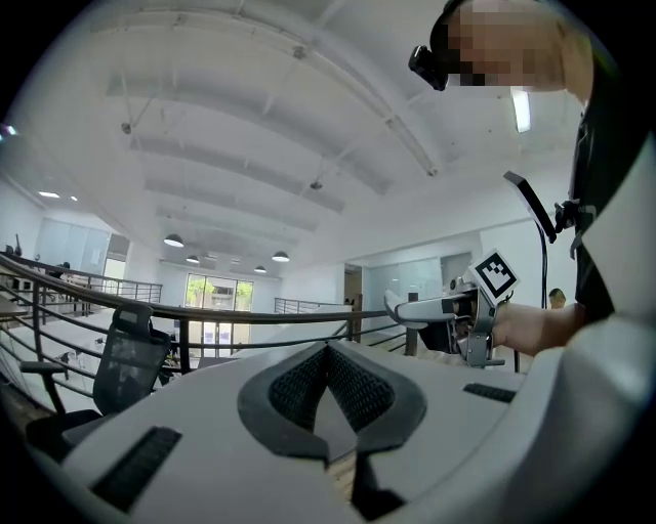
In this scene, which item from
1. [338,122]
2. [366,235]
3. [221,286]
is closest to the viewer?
[338,122]

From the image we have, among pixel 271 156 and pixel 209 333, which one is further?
pixel 209 333

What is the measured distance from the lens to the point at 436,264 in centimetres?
424.6

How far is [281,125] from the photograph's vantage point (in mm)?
1974

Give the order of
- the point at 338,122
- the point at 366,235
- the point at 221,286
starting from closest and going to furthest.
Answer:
the point at 338,122 < the point at 366,235 < the point at 221,286

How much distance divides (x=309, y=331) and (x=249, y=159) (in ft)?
12.679

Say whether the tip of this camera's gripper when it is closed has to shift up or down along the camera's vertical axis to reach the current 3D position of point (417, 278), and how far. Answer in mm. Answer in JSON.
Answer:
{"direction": "down", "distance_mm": 424}

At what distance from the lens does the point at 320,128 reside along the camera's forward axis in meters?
2.116

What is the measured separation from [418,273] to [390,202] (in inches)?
103.87

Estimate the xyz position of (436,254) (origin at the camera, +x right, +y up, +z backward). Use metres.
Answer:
(3.171, 0.297, -4.054)

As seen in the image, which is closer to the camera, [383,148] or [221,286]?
[383,148]

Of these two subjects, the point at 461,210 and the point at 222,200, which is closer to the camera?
the point at 461,210

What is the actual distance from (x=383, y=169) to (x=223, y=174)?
376.7 centimetres

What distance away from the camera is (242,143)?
2.363 metres

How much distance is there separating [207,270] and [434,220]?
881.7cm

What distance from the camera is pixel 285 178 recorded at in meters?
3.468

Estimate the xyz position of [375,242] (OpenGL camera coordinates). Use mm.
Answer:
(1130, 540, -3639)

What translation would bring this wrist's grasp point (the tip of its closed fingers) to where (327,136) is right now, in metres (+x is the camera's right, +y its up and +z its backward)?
(-0.033, 2.311, -2.166)

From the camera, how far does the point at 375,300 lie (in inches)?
224.70

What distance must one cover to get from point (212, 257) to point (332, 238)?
5.503 metres

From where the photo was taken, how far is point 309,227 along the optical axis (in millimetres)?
5590

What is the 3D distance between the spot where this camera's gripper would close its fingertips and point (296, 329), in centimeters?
303.5

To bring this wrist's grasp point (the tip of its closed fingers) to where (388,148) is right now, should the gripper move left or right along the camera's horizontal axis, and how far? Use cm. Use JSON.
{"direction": "right", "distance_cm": 110.9}

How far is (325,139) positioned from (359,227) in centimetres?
231.7

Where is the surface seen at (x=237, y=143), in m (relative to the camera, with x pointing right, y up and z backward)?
(-1.813, 2.396, -2.343)

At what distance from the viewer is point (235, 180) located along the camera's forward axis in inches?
131.25

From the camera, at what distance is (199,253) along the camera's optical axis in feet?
20.428
